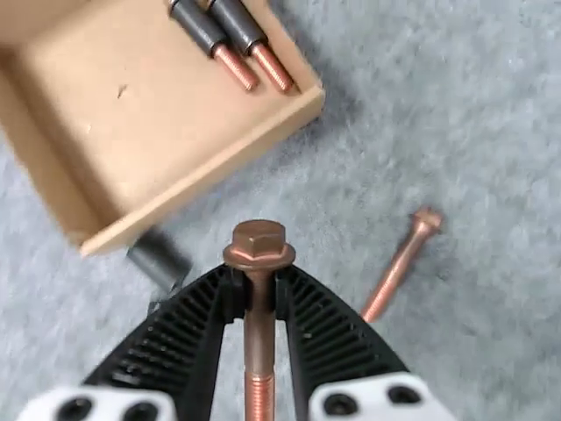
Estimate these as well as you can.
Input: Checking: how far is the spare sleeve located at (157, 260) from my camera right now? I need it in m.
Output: 0.250m from the camera.
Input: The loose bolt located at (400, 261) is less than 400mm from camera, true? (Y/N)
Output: Y
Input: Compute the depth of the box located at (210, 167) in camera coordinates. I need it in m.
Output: Approximately 0.214m.
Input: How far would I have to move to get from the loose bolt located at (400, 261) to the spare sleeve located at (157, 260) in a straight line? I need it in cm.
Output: It's about 14.8cm.
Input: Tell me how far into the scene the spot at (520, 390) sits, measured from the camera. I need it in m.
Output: Looks like 0.226m.
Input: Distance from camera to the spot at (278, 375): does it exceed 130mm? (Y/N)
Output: Y
